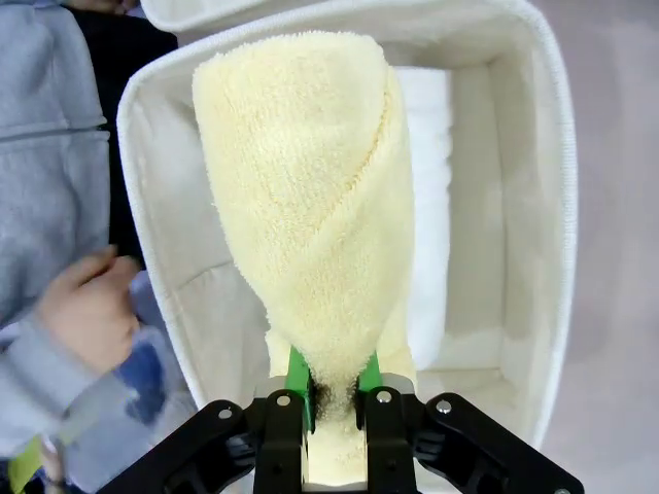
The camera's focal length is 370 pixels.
Operator: Which lies at the greater depth: the point at (24, 125) or the point at (573, 143)?
Robot: The point at (24, 125)
Operator: In terms of depth, which comes first from the camera: the point at (562, 246) or the point at (621, 76)?
Robot: The point at (562, 246)
Operator: what depth is the point at (545, 24) at
Robot: 10.9 cm
Operator: Say how far the point at (573, 143) is from the point at (24, 125).
Robot: 39.2 cm
Operator: How far does the camera sit from the point at (253, 16)?
Robot: 16.9 cm
Operator: For this image, determine the depth of the point at (31, 338).
Robot: 24.3 cm
